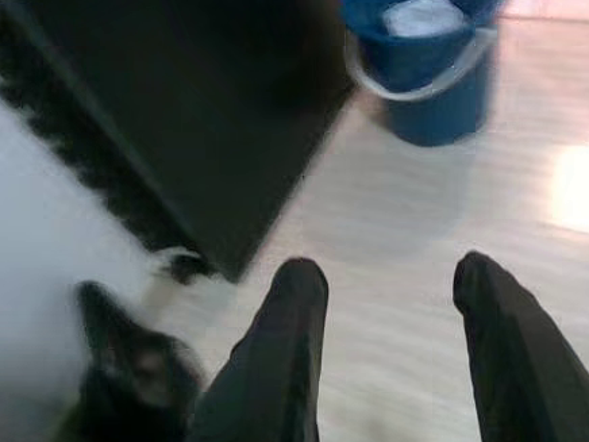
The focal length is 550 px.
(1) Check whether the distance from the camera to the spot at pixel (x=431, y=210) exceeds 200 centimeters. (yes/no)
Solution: No.
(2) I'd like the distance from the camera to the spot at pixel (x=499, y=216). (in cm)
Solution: Roughly 89.8 centimeters.
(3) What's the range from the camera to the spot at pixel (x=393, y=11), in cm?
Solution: Roughly 104.7 centimeters.
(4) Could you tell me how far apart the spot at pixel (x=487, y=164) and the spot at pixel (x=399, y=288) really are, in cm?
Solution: Roughly 29.5 centimeters.
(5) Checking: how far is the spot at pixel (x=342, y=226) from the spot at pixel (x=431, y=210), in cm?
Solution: Roughly 16.1 centimeters.
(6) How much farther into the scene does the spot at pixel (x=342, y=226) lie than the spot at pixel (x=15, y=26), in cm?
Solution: Roughly 41.3 centimeters.
